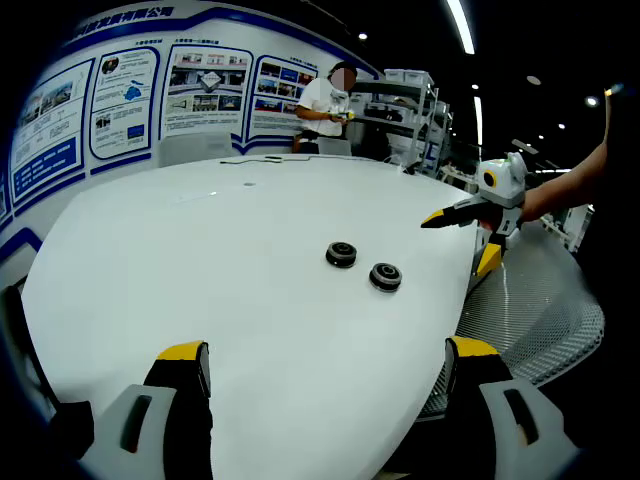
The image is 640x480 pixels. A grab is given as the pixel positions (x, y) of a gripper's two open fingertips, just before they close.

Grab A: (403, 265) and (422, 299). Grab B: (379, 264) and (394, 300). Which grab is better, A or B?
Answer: B

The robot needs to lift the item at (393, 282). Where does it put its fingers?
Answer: [[362, 272], [405, 288]]

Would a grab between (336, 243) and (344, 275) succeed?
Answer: Yes

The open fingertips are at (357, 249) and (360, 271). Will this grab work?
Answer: No

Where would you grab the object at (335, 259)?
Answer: [[319, 252], [361, 262]]

